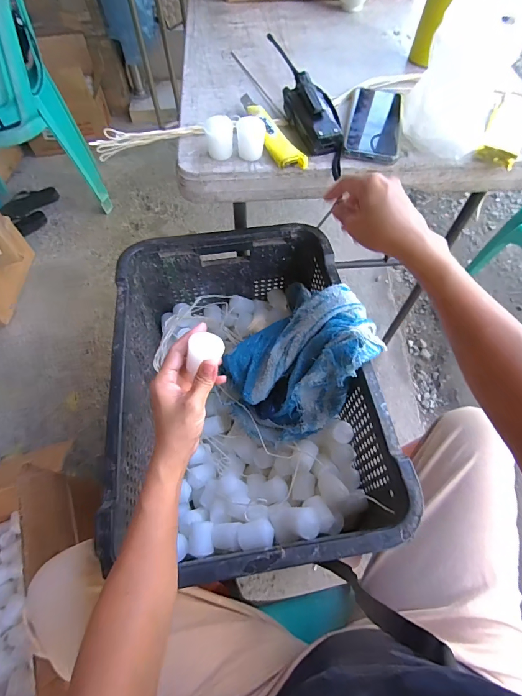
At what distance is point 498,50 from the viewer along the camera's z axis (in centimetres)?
44.9

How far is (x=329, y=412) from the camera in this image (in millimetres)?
557

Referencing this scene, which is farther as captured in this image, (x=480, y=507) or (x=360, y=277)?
(x=360, y=277)

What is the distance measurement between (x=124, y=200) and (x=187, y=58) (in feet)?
3.388

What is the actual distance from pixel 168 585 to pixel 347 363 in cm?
33.6

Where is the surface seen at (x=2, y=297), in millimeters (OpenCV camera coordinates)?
(-899, -174, 1199)

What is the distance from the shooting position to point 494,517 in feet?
1.508

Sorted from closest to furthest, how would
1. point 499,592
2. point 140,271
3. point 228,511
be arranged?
point 499,592 < point 228,511 < point 140,271

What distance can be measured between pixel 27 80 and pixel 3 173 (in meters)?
0.668

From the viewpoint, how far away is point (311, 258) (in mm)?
656

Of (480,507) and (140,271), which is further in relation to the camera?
(140,271)

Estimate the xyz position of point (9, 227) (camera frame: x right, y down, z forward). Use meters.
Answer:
(-0.859, -0.410, 1.173)

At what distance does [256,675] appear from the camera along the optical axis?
0.416 m

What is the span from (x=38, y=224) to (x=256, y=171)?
1.353m

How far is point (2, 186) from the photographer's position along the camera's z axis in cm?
151.4

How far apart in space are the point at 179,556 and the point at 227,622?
10.9cm

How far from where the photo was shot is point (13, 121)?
1.071 m

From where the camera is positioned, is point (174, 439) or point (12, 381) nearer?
point (174, 439)

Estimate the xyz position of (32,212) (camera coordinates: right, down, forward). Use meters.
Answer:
(-0.958, -0.568, 1.441)

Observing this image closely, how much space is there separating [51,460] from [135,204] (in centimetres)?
120.0

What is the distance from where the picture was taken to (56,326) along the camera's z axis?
1232mm

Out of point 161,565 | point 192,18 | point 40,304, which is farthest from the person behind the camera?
point 40,304

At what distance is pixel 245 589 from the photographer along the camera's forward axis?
86.7cm
